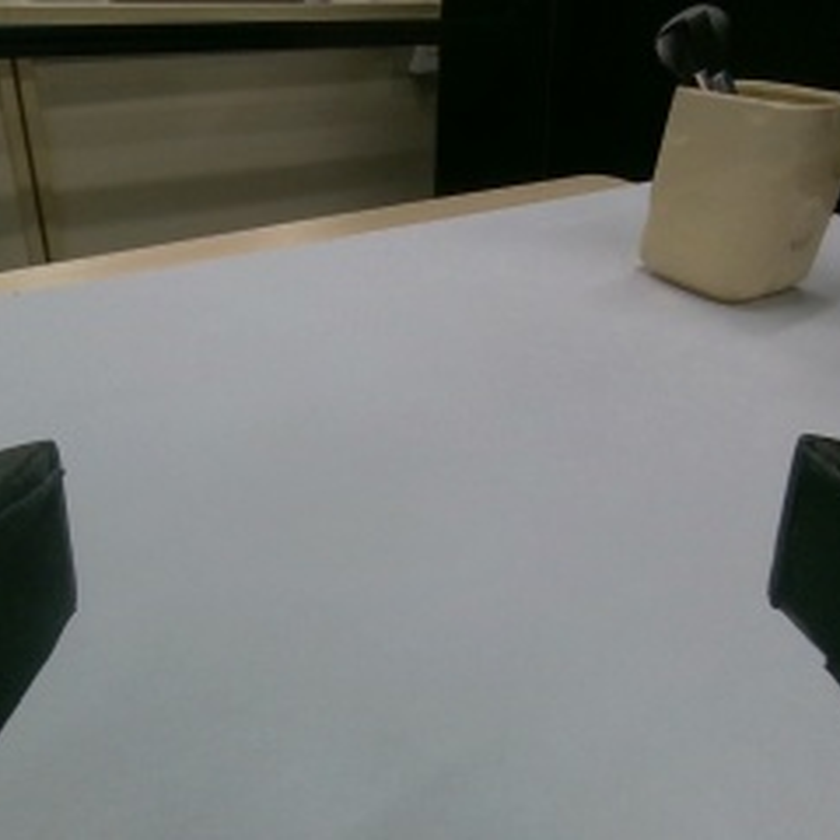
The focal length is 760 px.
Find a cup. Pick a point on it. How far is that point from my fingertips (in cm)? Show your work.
Where the fingertips would meet: at (412, 471), depth ≈ 11.4 cm
Cup: at (761, 145), depth ≈ 39.0 cm
Ahead = object depth - fingertip depth = 39.0 - 11.4 = 27.6 cm
Right of the fingertips ≈ 20.4 cm
Down from the fingertips ≈ -15.0 cm
Straight-line distance = sqrt(ahead^2 + right^2 + down^2) = sqrt(27.6^2 + 20.4^2 + (-15.0)^2) = 37.5 cm
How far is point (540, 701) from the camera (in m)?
0.200
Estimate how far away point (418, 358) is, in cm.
36.6
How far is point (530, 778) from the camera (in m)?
0.180
